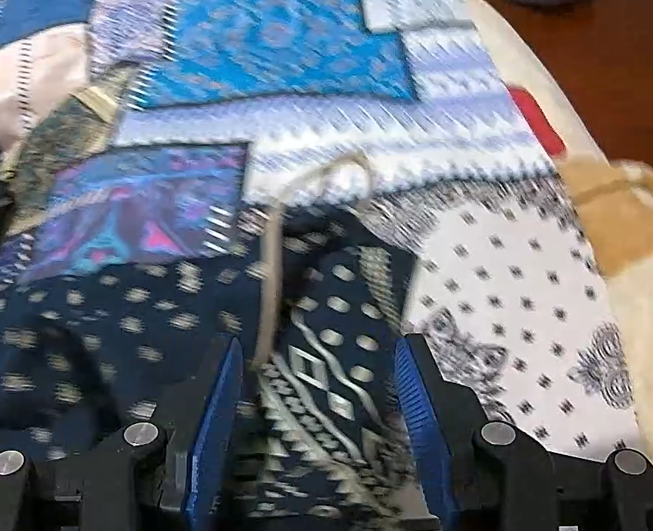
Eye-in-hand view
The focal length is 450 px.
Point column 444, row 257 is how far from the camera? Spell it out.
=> twenty-seven centimetres
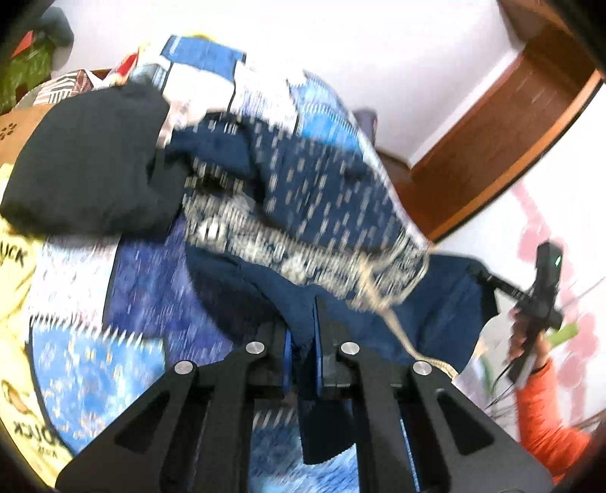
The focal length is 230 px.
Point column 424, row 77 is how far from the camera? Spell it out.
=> one hundred twenty-five centimetres
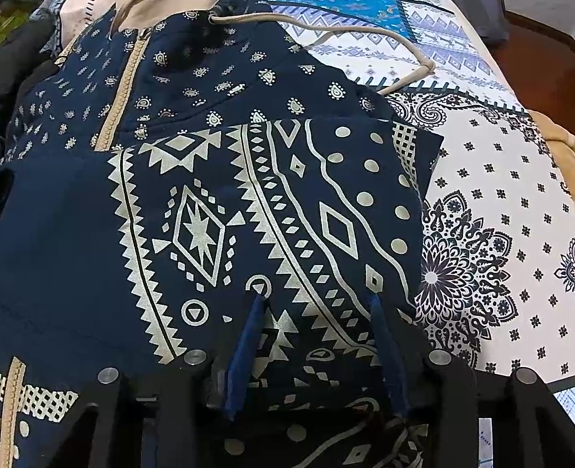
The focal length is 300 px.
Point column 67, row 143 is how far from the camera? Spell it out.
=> seventeen centimetres
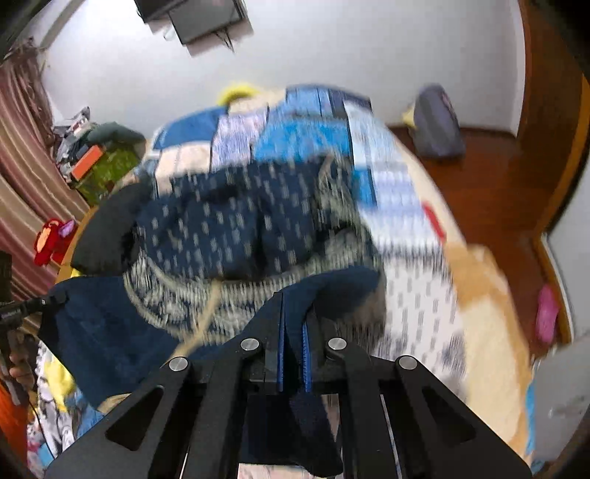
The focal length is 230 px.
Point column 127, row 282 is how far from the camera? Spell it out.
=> thirty-five centimetres
